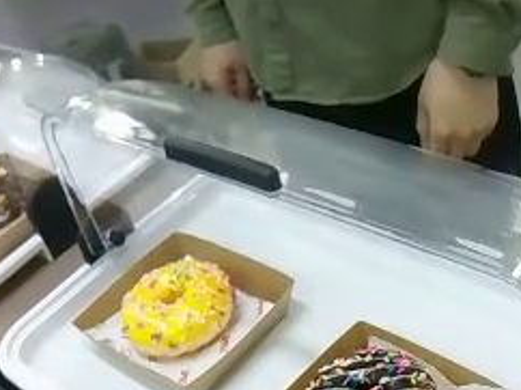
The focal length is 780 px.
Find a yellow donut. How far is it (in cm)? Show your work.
Position in the image: (177, 309)
Edge pixels: (125, 329), (232, 288)
Size in pixels = sqrt((232 - 125)^2 + (329 - 288)^2) = 115 px
Physical size ≈ 9.3 cm
Distance = focal length * physical size / size in pixels = 780 * 9.3 / 115 = 63.1 cm
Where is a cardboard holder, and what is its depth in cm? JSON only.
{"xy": [257, 279], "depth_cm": 63.0}
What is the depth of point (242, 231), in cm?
72.0
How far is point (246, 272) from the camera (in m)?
0.637
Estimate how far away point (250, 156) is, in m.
0.465
